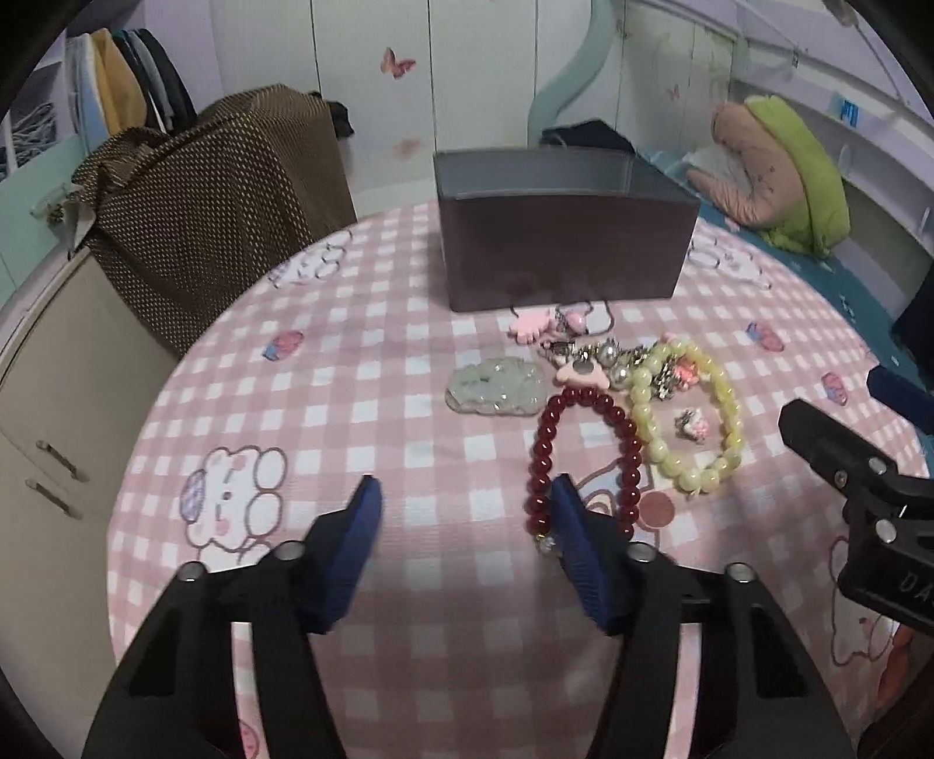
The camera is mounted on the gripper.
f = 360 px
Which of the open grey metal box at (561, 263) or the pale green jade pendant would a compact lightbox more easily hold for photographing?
The pale green jade pendant.
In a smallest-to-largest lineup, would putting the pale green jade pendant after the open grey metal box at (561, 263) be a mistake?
Yes.
